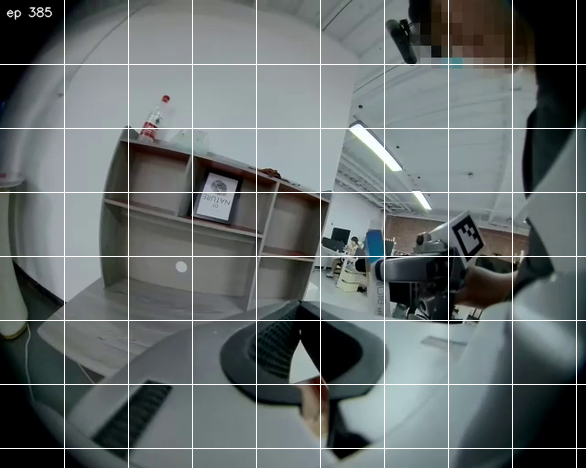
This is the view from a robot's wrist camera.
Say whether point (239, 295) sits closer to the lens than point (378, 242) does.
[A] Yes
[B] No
B
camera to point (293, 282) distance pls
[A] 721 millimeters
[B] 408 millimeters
A
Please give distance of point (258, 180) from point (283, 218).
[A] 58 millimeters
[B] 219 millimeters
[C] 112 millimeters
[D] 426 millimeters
B
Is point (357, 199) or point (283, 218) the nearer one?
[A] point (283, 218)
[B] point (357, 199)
A
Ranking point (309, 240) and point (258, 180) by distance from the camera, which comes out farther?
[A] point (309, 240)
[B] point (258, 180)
A
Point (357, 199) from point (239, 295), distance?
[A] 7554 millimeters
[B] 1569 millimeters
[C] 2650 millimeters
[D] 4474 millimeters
D
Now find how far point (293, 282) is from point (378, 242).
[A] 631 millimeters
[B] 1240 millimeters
A
